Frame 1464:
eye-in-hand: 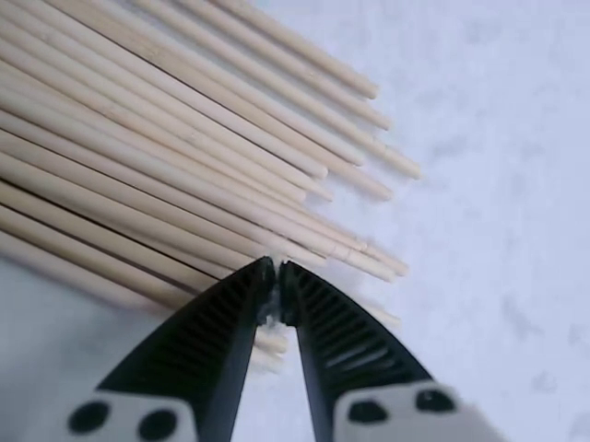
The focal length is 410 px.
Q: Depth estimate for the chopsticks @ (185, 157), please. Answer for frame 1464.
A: 147 mm
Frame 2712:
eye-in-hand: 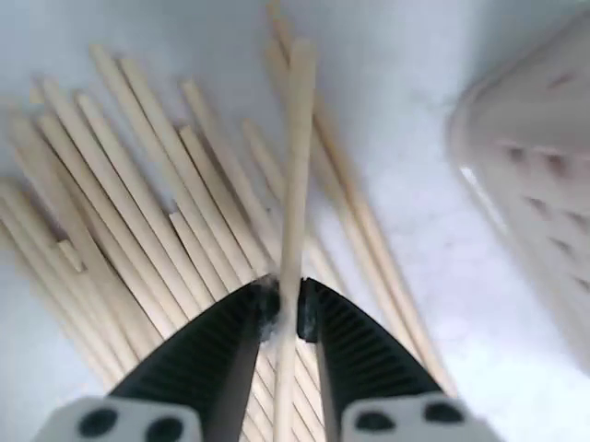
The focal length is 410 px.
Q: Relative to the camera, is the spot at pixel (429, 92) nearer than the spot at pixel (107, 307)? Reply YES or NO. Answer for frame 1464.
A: NO
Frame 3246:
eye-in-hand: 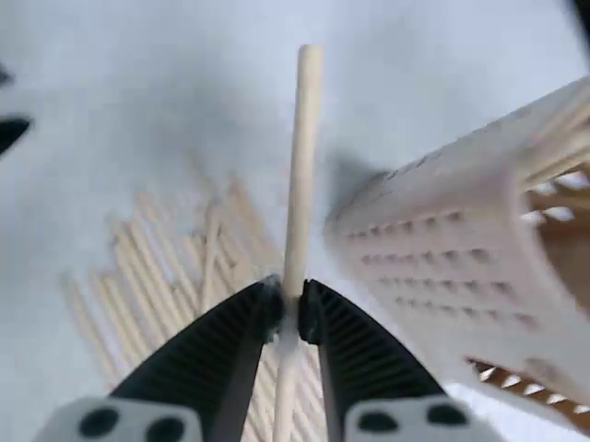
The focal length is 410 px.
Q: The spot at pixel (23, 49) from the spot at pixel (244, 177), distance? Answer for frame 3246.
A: 137 mm
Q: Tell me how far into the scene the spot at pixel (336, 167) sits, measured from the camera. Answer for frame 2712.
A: 137 mm
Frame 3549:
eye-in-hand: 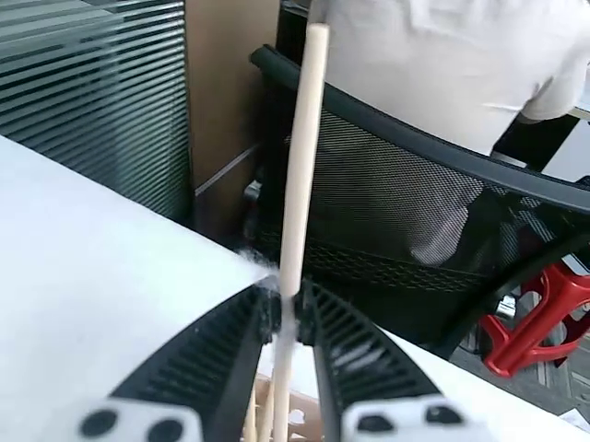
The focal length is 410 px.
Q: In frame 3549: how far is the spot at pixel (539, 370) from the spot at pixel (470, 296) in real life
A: 1007 mm
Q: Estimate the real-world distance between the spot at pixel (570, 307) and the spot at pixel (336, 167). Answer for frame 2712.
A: 101 mm
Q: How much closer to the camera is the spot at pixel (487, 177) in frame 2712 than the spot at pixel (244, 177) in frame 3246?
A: 115 mm
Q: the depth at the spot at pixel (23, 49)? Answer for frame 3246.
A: 224 mm
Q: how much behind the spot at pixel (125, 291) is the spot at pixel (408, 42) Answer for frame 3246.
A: 57 mm
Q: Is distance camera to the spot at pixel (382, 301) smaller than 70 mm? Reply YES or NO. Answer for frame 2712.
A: NO
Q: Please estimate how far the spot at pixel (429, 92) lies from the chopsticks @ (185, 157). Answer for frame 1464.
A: 111 mm
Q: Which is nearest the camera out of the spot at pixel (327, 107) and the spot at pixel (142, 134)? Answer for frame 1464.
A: the spot at pixel (142, 134)
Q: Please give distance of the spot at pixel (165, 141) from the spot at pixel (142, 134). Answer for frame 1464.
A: 8 mm
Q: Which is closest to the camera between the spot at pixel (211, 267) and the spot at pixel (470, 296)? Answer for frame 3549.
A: the spot at pixel (211, 267)
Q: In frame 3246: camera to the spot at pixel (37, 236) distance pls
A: 222 mm
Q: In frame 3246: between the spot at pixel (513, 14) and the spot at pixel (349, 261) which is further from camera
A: the spot at pixel (513, 14)
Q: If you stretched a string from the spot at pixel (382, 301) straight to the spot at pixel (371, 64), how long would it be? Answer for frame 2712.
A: 81 mm
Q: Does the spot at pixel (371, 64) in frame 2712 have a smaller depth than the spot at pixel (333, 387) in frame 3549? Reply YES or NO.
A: NO
